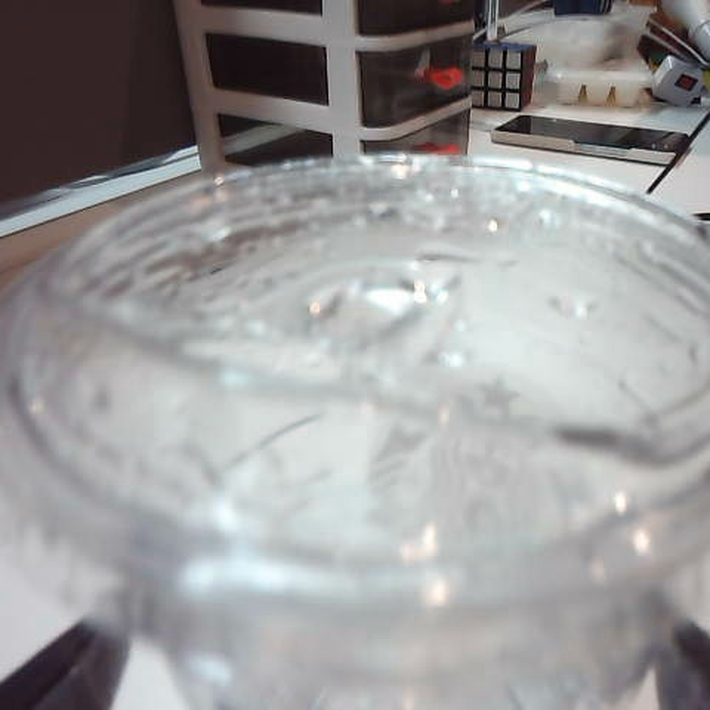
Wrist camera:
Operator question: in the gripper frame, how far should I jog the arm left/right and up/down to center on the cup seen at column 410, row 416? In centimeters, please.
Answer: It's 0.8 centimeters left and 7.1 centimeters down.
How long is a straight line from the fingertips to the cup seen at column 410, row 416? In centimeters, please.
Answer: About 17.3 centimeters from the cup seen at column 410, row 416.
